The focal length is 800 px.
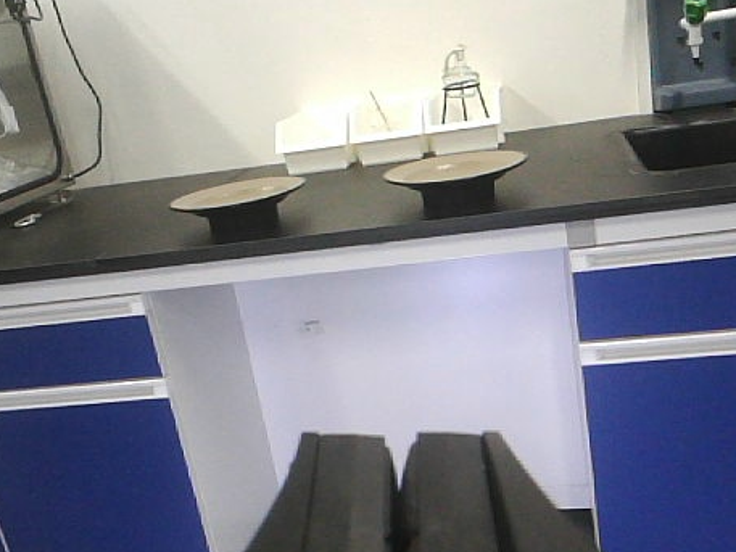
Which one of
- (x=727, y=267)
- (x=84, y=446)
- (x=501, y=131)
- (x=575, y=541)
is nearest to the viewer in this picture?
(x=575, y=541)

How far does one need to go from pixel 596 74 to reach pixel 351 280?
0.71 meters

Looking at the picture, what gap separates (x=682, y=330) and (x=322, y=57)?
107.6 cm

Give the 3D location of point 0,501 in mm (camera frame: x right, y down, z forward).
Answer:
(-662, 408, 1481)

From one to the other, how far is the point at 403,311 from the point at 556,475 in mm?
474

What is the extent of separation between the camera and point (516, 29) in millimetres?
1744

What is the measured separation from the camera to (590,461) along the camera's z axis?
1.24 metres

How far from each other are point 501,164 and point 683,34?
0.72m

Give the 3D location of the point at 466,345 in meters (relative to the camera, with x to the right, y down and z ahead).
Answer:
(0.198, 0.140, 1.597)

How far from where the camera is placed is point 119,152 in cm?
202.3

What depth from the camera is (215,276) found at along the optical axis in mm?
1230

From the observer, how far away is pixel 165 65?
1.93 m

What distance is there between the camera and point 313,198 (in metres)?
1.43

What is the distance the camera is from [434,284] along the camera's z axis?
1569 mm

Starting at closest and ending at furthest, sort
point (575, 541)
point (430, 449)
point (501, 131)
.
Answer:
point (575, 541) < point (430, 449) < point (501, 131)

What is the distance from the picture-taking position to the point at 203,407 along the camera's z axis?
1457 mm

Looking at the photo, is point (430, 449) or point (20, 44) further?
point (20, 44)

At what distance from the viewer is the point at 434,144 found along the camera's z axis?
1.65m

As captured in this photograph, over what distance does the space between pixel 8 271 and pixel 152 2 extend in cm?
86.6

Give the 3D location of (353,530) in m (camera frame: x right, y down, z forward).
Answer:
(-0.002, 0.028, 0.089)

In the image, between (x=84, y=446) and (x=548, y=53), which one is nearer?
(x=84, y=446)

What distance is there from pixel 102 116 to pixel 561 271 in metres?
1.20
